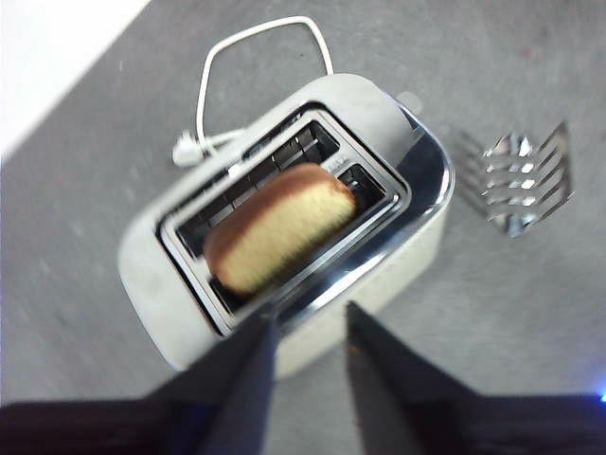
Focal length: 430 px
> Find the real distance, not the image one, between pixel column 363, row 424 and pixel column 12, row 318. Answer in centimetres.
60.3 centimetres
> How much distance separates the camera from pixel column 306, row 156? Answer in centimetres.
35.5 centimetres
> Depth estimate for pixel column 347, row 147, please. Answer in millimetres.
315 millimetres
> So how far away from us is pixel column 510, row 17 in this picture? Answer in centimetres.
52.7 centimetres
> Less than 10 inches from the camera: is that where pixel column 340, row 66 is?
no
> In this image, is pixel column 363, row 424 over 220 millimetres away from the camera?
no
